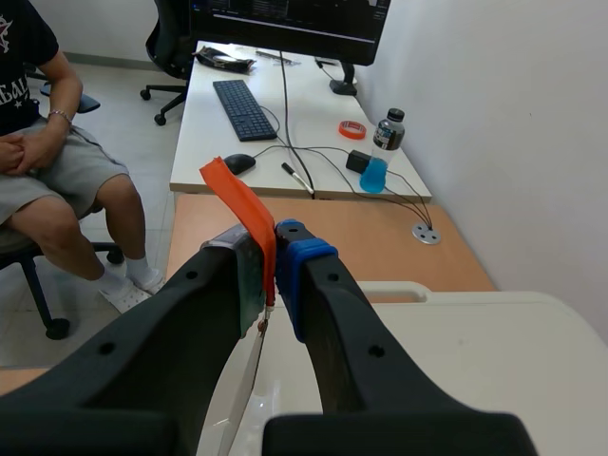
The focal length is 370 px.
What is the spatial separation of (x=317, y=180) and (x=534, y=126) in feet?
1.635

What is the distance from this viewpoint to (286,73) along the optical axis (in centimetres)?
149.7

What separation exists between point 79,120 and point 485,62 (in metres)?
2.259

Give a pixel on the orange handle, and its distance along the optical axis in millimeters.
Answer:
(238,201), 110 millimeters

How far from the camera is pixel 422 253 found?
0.858 metres

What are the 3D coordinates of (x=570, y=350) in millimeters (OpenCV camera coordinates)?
(314, 150, 441)

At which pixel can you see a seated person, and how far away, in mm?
[52,161], 1027 mm

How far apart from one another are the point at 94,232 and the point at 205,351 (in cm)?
176.1

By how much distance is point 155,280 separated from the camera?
1.448 m

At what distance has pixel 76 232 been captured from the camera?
3.329ft

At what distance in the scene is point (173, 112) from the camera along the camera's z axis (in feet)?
8.065

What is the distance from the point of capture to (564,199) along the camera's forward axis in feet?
2.179

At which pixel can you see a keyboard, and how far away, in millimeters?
(244, 108), 1181 millimeters

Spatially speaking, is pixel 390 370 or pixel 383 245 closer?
pixel 390 370

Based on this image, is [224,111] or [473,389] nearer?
[473,389]

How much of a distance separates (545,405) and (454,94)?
0.805 metres

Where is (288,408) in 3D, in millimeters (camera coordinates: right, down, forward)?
(-19, 167, 337)

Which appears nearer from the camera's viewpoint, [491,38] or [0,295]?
[491,38]

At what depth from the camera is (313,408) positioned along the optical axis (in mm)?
342

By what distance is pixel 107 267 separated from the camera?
146.9 centimetres
